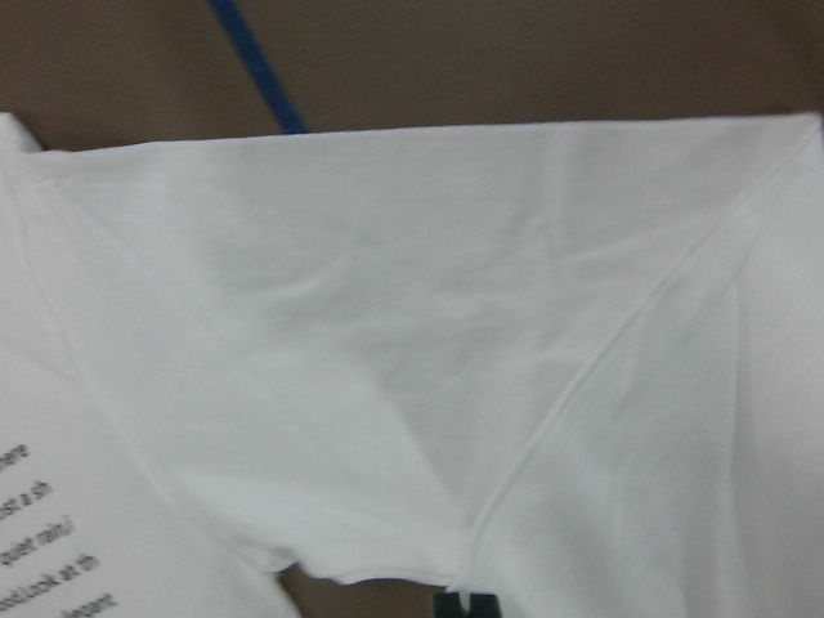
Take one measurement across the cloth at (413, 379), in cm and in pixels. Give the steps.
True size: about 19.1 cm
Opposite edges: (413, 130), (413, 578)
Size in pixels = 578 - 130 = 448 px
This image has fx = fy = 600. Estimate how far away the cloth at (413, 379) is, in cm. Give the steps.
Depth = focal length * true size / size in pixels = 600 * 19.1 / 448 = 25.6 cm
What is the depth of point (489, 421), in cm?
24.8
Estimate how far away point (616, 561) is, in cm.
23.9
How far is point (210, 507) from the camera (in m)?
0.284
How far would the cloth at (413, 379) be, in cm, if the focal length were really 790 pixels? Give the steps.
Depth = focal length * true size / size in pixels = 790 * 19.1 / 448 = 33.7 cm
